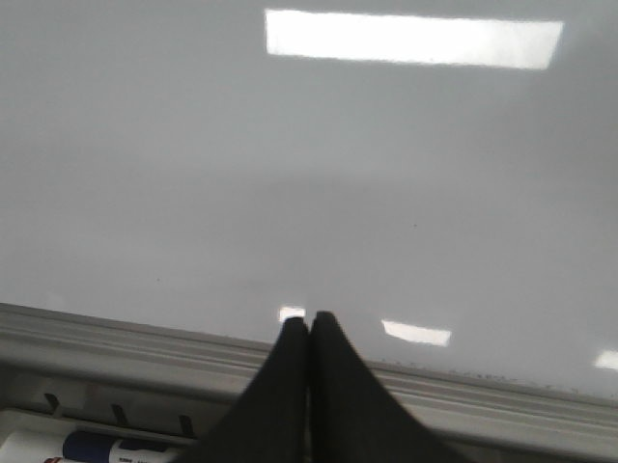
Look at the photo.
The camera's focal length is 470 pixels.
<question>Range to point <143, 322> (millimeters)? Answer in a sentence.</question>
<answer>It's 259 mm away.</answer>
<question>What's nearer the camera in this picture, point <392, 427> or point <148, 379>? Answer in a sentence.</question>
<answer>That would be point <392, 427>.</answer>
<question>How far does the camera sit from point <256, 379> (millimeters)? Tell me briefly.</question>
<answer>Looks like 85 mm.</answer>
<question>Which is at a greater distance from the camera, point <334, 419> or point <221, 413>? Tell me briefly.</question>
<answer>Farther: point <221, 413></answer>
<question>What's the depth to point <248, 435> (millimeters)? Tell me briefly.</question>
<answer>About 67 mm from the camera.</answer>
